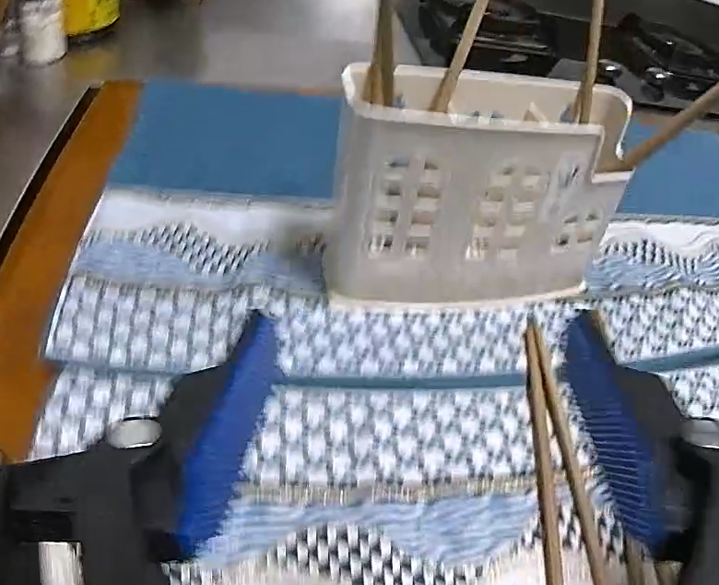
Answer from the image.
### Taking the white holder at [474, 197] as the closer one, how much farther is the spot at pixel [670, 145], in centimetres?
25.8

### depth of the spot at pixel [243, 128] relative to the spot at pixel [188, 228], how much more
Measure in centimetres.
9.8

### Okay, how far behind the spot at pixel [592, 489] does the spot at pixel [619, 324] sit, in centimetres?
9.4

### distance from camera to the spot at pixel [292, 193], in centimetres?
45.4

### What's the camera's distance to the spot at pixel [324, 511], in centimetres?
27.7

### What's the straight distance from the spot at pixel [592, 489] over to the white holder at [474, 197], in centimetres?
18.5

